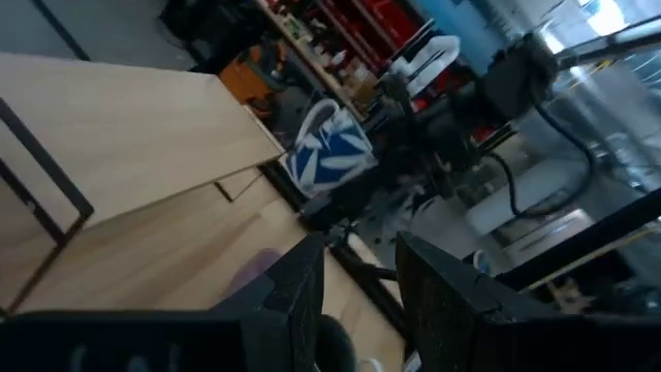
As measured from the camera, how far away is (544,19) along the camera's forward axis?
154.54 inches

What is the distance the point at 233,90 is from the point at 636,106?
429.1cm

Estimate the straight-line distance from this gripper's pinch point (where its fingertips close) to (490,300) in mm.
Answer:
51

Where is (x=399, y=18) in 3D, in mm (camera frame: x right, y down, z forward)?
(817, -2102, 4082)

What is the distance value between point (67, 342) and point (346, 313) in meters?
0.737

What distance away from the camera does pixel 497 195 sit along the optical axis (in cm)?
481.6

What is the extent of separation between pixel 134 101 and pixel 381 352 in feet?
2.193

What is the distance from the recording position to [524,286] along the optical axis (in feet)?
2.330

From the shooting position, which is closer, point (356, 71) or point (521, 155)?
point (356, 71)

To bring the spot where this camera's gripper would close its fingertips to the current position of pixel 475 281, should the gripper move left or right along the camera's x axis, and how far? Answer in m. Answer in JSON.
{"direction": "right", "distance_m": 0.020}

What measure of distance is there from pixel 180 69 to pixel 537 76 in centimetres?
273.1

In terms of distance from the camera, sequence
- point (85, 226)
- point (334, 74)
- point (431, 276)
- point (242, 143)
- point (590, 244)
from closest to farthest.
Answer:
1. point (431, 276)
2. point (85, 226)
3. point (242, 143)
4. point (590, 244)
5. point (334, 74)

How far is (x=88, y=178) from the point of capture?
303mm

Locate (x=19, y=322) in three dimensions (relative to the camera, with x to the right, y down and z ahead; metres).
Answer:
(-0.033, 0.014, 0.035)

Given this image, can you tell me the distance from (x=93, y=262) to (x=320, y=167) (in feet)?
0.988

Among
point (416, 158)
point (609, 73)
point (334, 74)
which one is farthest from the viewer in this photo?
point (609, 73)

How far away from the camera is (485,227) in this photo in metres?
4.918

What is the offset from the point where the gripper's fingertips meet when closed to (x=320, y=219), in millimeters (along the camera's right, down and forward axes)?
(-39, 54, 707)

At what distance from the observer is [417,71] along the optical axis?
98.12 inches

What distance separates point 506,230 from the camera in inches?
197.55

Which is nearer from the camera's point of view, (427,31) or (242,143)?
(242,143)

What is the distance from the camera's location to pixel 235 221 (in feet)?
2.114

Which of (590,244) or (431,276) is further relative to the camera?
(590,244)

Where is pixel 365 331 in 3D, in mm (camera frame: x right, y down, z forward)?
(72, 313, 736)

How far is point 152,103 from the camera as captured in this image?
1.427ft

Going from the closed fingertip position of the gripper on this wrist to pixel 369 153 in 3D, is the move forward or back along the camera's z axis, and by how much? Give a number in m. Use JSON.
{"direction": "forward", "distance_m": 0.303}

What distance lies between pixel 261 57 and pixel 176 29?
84.3cm
